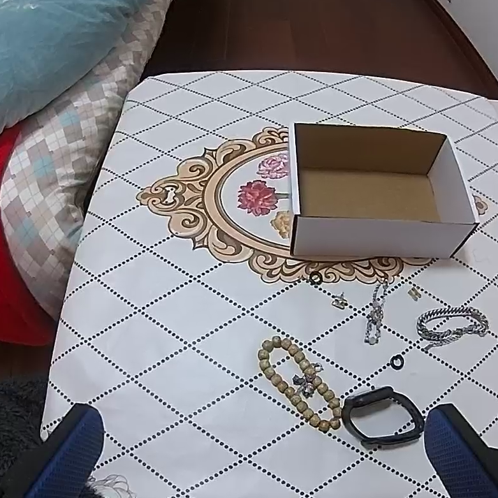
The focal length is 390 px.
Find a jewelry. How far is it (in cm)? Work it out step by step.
Location: (274, 344)
Opposite edges: (263, 341), (340, 424)
Apparent size = sqrt((340 - 263)^2 + (424 - 341)^2) = 113 px
Physical size: about 10.0 cm
Distance = focal length * physical size / apparent size = 390 * 10.0 / 113 = 34.5 cm
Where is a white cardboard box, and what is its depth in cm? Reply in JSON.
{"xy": [370, 191], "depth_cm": 41.4}
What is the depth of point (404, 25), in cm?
132.4
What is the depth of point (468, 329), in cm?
35.1
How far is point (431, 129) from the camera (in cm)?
46.0
